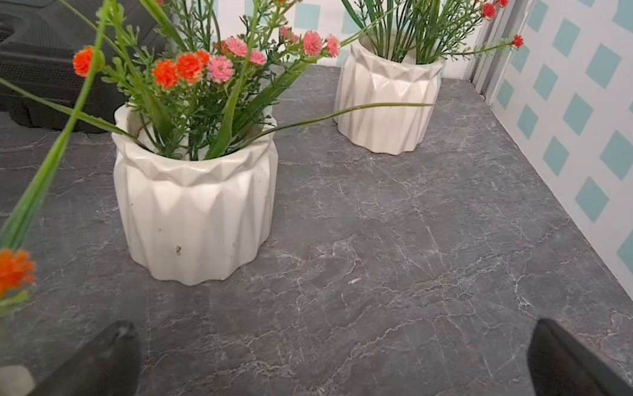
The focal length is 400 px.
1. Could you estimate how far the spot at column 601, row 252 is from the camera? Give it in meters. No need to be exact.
Roughly 0.36 m from the viewpoint.
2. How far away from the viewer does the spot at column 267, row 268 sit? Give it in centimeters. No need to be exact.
That's 26 cm.
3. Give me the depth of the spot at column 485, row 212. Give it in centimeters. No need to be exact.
I'd say 32 cm.
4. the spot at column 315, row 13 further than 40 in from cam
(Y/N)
N
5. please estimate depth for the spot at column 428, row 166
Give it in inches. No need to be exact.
It's roughly 14 in from the lens.
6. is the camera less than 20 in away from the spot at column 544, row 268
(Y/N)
Y
